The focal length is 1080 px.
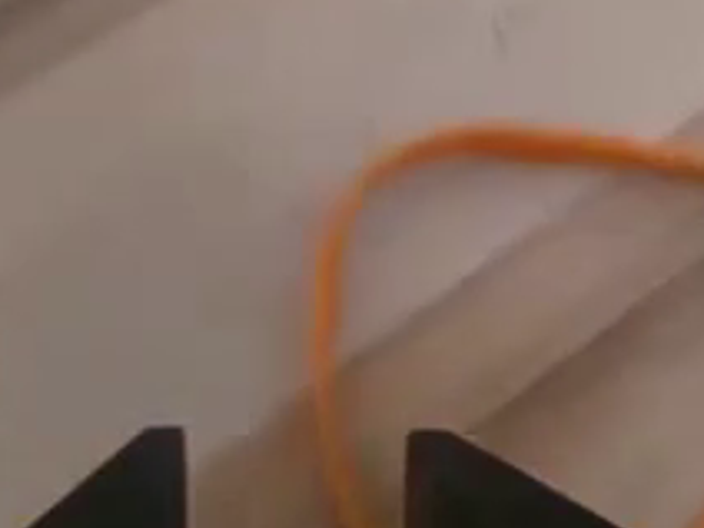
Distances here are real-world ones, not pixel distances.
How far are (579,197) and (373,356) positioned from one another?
0.093ft

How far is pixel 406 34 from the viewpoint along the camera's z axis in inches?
4.66

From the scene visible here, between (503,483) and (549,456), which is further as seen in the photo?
(549,456)

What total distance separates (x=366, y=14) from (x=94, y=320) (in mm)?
44

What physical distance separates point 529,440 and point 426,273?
0.85 inches

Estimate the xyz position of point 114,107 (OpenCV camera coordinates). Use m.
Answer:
(-0.025, -0.016, 0.112)

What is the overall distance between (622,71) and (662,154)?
1.0 centimetres

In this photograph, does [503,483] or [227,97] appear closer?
[503,483]

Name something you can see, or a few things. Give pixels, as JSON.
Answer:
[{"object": "orange rubber band", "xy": [592, 340]}]

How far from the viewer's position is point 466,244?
0.119m

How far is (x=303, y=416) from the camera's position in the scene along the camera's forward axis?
0.116 meters

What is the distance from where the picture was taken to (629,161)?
0.123m

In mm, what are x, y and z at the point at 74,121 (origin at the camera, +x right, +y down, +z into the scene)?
(-29, -15, 112)

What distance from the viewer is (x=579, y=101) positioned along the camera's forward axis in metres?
0.122

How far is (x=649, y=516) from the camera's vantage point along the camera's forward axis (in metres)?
0.123

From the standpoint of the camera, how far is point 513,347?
4.74 inches

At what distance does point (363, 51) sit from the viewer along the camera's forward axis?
4.62 inches

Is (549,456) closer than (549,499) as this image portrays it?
No
